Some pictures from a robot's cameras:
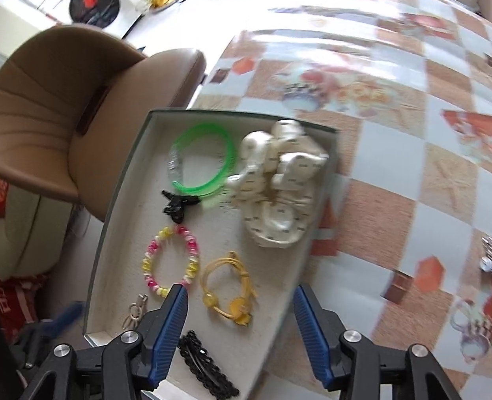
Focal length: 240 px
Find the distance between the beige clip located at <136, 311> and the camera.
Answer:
The distance from the camera to the beige clip located at <136, 311> comes out to 8.9 inches.
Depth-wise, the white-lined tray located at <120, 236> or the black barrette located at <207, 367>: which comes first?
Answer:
Between the white-lined tray located at <120, 236> and the black barrette located at <207, 367>, the one that comes first in depth is the black barrette.
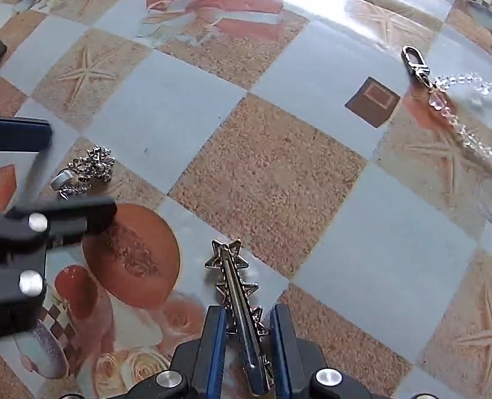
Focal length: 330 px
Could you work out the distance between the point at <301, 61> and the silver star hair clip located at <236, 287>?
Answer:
The distance separating the point at <301, 61> and the silver star hair clip located at <236, 287> is roughly 4.6 inches.
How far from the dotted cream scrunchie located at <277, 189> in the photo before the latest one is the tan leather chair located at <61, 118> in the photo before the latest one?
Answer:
The tan leather chair located at <61, 118> in the photo before the latest one and the dotted cream scrunchie located at <277, 189> in the photo before the latest one sit about 31.8 inches from each other.
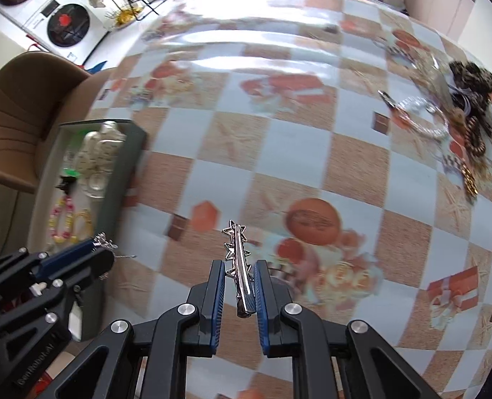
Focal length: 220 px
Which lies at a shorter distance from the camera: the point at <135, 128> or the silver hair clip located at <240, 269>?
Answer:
Depth-wise, of the point at <135, 128> and the silver hair clip located at <240, 269>, the nearer is the silver hair clip located at <240, 269>.
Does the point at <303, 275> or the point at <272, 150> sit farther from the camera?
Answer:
Of the point at <303, 275> and the point at <272, 150>, the one farther from the camera is the point at <272, 150>.
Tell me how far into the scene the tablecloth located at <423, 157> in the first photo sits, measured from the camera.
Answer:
Relative to the camera, the tablecloth located at <423, 157> in the first photo sits at a depth of 7.1 inches.
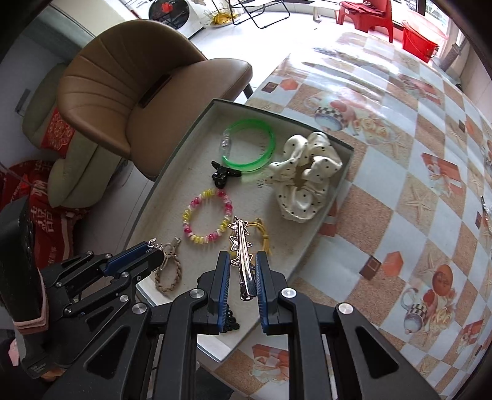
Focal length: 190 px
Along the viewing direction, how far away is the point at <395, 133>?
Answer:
The estimated depth of the point at <395, 133> from the camera is 7.3 inches.
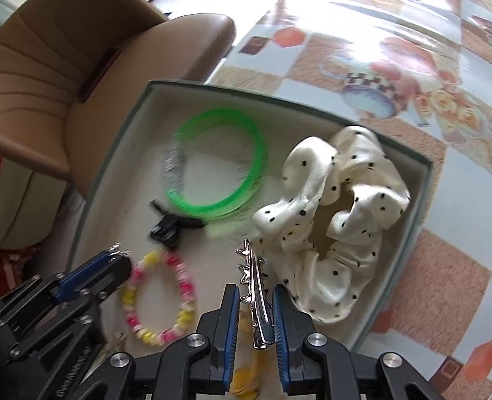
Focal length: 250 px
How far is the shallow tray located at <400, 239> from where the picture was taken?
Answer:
The shallow tray located at <400, 239> lies at roughly 4.1 inches from the camera.
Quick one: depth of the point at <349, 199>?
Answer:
The range from the camera to the point at <349, 199> is 4.5 inches.
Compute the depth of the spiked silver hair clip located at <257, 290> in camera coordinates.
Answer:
The spiked silver hair clip located at <257, 290> appears at a camera distance of 4.8 inches.
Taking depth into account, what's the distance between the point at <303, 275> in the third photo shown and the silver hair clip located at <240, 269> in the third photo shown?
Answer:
The distance of the point at <303, 275> in the third photo shown from the silver hair clip located at <240, 269> in the third photo shown is about 3.4 inches.
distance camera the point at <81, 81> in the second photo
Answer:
The point at <81, 81> in the second photo is at a depth of 6.7 inches.
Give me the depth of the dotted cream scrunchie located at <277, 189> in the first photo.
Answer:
The dotted cream scrunchie located at <277, 189> in the first photo sits 7.2 inches from the camera.
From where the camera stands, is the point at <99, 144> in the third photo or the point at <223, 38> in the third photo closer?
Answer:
For the point at <99, 144> in the third photo versus the point at <223, 38> in the third photo, closer to the camera is the point at <99, 144> in the third photo.
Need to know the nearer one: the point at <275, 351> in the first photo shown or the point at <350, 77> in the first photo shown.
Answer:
Weighing the point at <275, 351> in the first photo shown against the point at <350, 77> in the first photo shown for camera distance, the nearer is the point at <275, 351> in the first photo shown.
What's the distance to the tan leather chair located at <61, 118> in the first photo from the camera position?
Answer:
The tan leather chair located at <61, 118> in the first photo is at a depth of 23.7 inches.
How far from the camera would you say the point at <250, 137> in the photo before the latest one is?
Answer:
The depth of the point at <250, 137> in the photo before the latest one is 9.7 inches.
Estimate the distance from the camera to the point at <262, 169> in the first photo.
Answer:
The point at <262, 169> in the first photo lies at roughly 7.0 inches from the camera.
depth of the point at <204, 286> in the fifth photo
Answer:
The distance from the camera to the point at <204, 286> in the fifth photo is 6.1 inches.
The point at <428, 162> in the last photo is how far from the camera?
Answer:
Along the camera's viewing axis, the point at <428, 162> in the last photo is 4.0 inches out.
